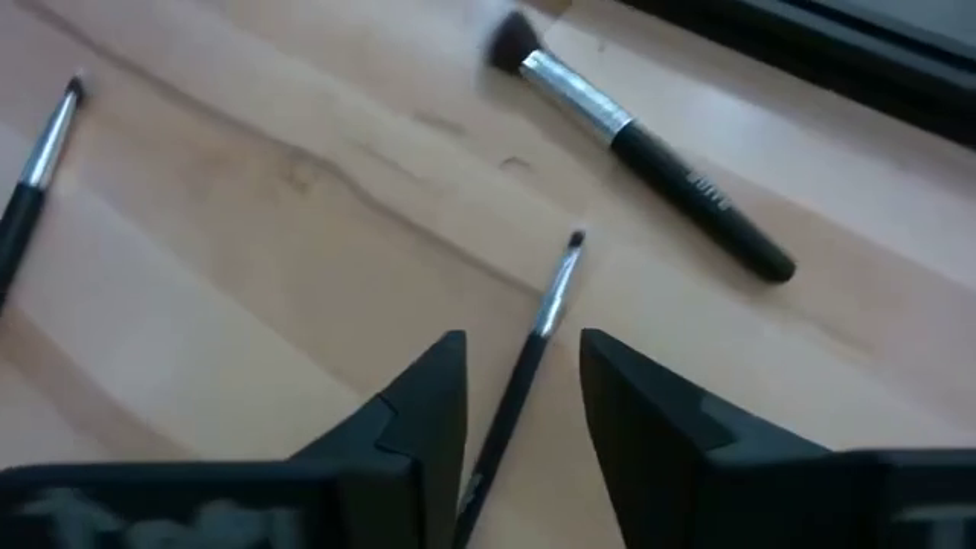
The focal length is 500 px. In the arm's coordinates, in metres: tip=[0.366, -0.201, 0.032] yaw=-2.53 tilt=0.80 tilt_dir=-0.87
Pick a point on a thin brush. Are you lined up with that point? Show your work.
Thin brush: pixel (532, 351)
Spot straight below the gripper: (534, 389)
Gap right in the picture ≈ -0.001 m
Gap up in the picture ≈ 0.011 m
Picture right, in the arm's axes = (cos(yaw), sin(yaw)) = (cos(-2.53), sin(-2.53)) = (-0.819, -0.574)
Picture up, in the arm's axes = (-sin(yaw), cos(yaw)) = (0.574, -0.819)
Move = gap right × picture right + gap up × picture up = -0.001 × (-0.819, -0.574) + 0.011 × (0.574, -0.819) = (0.007, -0.008) m
Target = tip + move = (0.366, -0.201) + (0.007, -0.008) = (0.373, -0.209) m
Distance to move = √(0.007² + (-0.008)²) = 0.011 m
Lined up (within 0.02 m)? 0.011 < 0.02, so yes
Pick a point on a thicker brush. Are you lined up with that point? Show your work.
Thicker brush: pixel (656, 153)
Spot straight below the gripper: (534, 389)
Gap right in the picture ≈ 0.043 m
Gap up in the picture ≈ 0.075 m
Picture right, in the arm's axes = (cos(yaw), sin(yaw)) = (cos(-2.53), sin(-2.53)) = (-0.819, -0.574)
Picture up, in the arm's axes = (-sin(yaw), cos(yaw)) = (0.574, -0.819)
Move = gap right × picture right + gap up × picture up = 0.043 × (-0.819, -0.574) + 0.075 × (0.574, -0.819) = (0.008, -0.086) m
Target = tip + move = (0.366, -0.201) + (0.008, -0.086) = (0.374, -0.287) m
Distance to move = √(0.008² + (-0.086)²) = 0.086 m
Lined up (within 0.02 m)? 0.086 ≥ 0.02, so no
